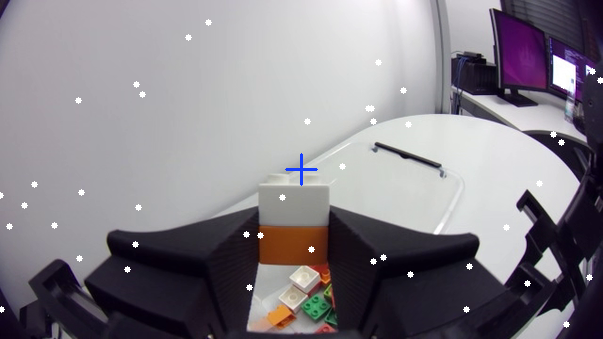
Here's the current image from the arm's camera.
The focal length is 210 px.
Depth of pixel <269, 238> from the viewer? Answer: 9.1 cm
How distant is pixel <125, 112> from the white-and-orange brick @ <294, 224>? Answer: 41.4 cm
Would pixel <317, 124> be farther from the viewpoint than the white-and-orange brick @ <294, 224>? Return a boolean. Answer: true
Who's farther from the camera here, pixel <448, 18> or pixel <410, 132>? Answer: pixel <448, 18>
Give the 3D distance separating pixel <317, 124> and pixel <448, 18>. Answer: 191.0 cm
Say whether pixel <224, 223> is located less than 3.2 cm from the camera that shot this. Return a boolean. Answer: false
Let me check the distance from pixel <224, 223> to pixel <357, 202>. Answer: 32.6 cm
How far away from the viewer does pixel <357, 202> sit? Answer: 35.6 cm
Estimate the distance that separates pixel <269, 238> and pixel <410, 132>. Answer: 73.3 cm
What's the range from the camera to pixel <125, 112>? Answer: 31.9 cm
